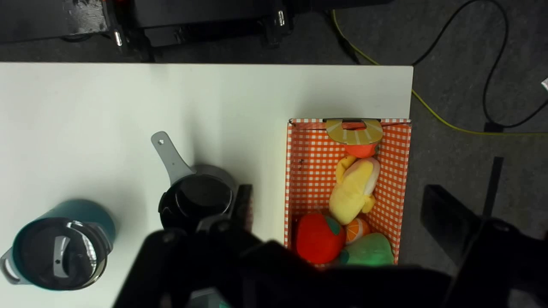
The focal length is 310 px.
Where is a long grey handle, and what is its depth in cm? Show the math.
Position in the image: (177, 168)
Endpoints: (159, 131), (182, 177)
Size in the image = √((182 − 159)² + (177 − 131)²) = 51 px
Physical size ≈ 7.1 cm
Distance = focal length × physical size ÷ size in the image = 310 × 7.1 ÷ 51 = 43.2 cm
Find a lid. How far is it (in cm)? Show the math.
Position in the image: (60, 247)
Endpoints: (14, 253), (106, 253)
Size in the image = 106 − 14 = 92 px
Physical size ≈ 12.3 cm
Distance = focal length × physical size ÷ size in the image = 310 × 12.3 ÷ 92 = 41.4 cm
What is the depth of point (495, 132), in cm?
142.5
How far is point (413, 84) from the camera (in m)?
1.32
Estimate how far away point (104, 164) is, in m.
0.50
